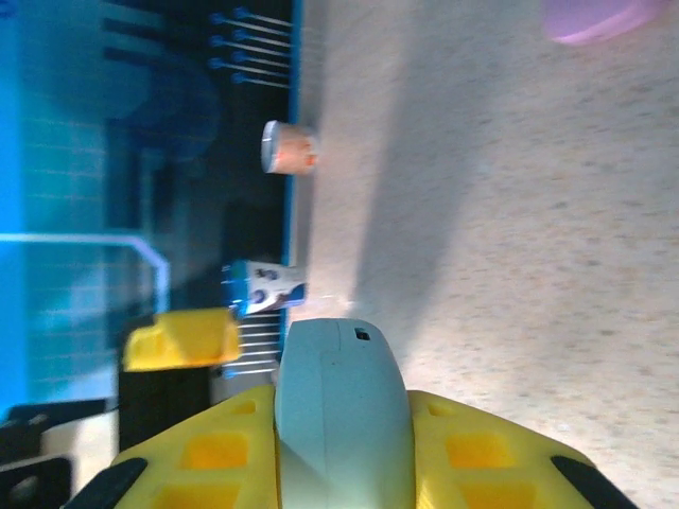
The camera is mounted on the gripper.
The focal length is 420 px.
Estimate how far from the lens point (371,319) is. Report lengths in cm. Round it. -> 45 cm.
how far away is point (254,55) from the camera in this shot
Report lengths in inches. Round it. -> 29 in.
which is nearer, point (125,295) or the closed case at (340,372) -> The closed case at (340,372).
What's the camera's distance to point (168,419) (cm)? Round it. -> 21 cm.
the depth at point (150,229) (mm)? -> 700 mm.
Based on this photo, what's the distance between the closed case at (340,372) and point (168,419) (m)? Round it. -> 0.17 m.
